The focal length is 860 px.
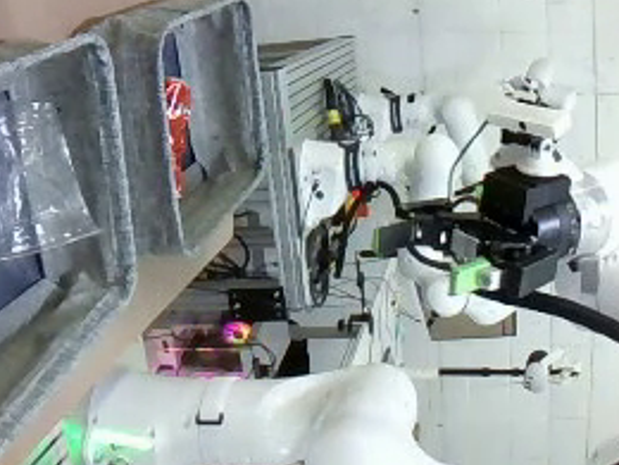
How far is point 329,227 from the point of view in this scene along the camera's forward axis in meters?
2.317

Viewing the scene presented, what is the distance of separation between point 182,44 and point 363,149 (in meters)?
1.269

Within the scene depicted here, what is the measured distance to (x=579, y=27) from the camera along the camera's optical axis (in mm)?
3476

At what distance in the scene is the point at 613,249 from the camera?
30.70 inches

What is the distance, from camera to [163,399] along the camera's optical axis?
3.391 feet

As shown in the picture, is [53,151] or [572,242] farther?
[572,242]

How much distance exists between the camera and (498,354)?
3785 mm

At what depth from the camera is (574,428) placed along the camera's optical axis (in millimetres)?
3897

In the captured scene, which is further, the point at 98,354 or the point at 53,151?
the point at 98,354

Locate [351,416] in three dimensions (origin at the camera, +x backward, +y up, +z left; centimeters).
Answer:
(-94.3, -20.3, -4.6)

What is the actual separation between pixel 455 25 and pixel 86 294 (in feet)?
10.303

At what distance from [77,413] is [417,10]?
115.69 inches

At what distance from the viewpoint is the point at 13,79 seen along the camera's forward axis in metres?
0.640

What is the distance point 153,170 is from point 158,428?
1.259 feet

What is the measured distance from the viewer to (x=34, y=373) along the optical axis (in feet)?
1.883

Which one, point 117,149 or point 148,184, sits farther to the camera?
point 148,184

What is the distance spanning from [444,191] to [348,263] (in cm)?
62.7

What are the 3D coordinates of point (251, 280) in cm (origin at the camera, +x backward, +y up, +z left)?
(-220.8, -12.1, 14.9)

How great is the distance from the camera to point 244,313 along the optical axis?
223.5 cm

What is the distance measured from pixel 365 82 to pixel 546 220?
3.086m

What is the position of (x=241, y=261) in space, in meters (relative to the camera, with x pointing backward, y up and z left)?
(-2.334, -0.077, 0.183)
